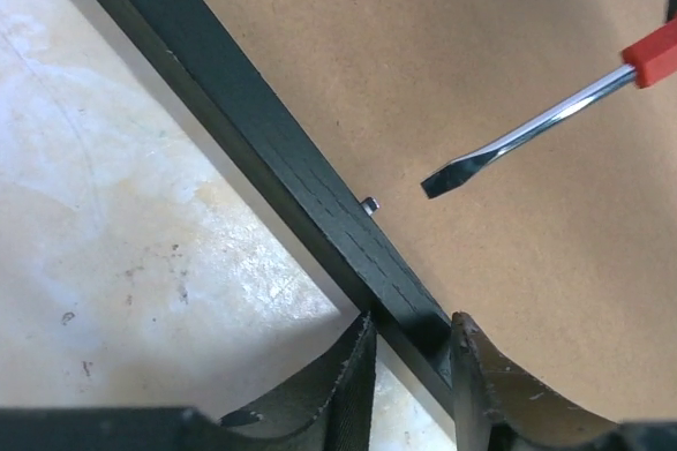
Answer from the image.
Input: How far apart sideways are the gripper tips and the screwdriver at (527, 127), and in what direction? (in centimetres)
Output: From here, 2.9 cm to the right.
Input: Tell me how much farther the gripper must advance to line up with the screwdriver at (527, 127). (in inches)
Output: Something like 0.9 in.
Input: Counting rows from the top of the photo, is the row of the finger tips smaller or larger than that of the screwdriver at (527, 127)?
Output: The row number is larger for the finger tips.
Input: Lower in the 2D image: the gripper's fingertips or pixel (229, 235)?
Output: The gripper's fingertips are lower in the 2D image.
